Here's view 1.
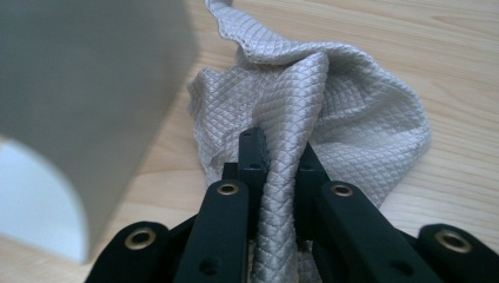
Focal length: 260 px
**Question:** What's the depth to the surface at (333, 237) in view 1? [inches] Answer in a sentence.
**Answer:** The camera is 2.4 in from the surface at (333, 237) in view 1.

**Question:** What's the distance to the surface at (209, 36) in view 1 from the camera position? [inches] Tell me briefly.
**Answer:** 7.1 in.

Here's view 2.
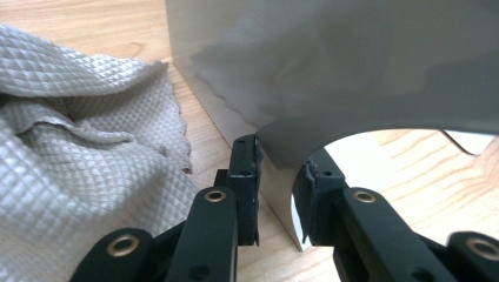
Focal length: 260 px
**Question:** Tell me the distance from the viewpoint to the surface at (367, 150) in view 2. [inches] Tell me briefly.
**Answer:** Maybe 6.4 in.

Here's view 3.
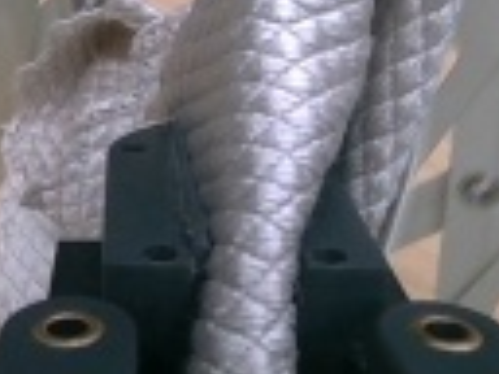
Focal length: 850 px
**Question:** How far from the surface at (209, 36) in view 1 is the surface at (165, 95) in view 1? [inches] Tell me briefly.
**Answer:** Around 2.4 in, point to point.

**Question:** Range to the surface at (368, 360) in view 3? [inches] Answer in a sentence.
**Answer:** I'd say 2.9 in.

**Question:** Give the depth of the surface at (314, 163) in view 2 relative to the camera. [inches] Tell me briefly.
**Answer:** Depth: 3.2 in.

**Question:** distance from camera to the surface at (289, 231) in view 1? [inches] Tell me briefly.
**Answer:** 3.0 in, roughly.

